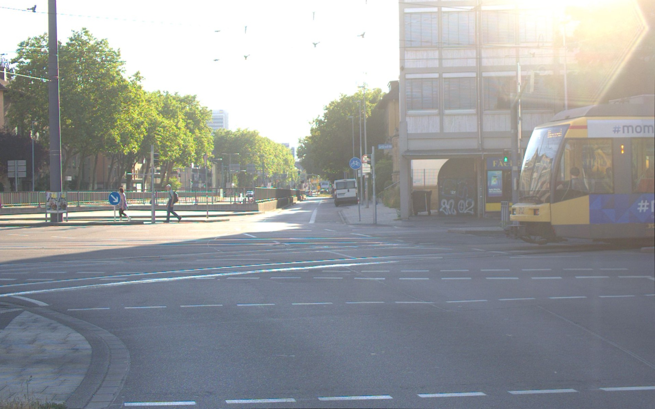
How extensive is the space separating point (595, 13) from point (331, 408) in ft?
142

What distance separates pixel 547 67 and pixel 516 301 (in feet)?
133

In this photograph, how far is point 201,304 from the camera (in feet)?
49.2

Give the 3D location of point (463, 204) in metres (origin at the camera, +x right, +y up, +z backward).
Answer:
(6.91, -0.21, -58.38)

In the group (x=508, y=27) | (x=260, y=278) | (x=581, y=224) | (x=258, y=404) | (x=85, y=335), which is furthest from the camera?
(x=508, y=27)

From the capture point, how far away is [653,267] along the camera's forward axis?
20571 millimetres

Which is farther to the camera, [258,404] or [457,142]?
[457,142]

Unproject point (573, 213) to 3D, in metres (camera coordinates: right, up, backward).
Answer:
(5.50, -0.28, -25.93)

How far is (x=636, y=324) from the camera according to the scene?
12973 mm

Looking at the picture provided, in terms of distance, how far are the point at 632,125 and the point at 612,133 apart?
0.51m

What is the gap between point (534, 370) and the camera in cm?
969

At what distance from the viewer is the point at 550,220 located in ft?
85.2

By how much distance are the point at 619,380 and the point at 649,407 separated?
1030mm

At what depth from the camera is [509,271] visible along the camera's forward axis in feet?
66.1

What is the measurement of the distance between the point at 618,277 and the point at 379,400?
11130 mm

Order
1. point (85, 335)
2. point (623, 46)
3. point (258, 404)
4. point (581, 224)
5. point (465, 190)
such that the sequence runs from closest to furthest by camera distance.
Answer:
point (258, 404) < point (85, 335) < point (581, 224) < point (623, 46) < point (465, 190)

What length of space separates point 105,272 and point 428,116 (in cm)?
3588

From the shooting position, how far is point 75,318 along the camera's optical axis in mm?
13708

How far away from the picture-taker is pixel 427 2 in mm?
55144

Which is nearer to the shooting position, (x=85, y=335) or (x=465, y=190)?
(x=85, y=335)

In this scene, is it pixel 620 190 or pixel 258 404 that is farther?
pixel 620 190

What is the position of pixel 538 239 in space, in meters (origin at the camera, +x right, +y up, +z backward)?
(4.88, -0.89, -26.73)

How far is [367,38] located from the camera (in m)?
28.9
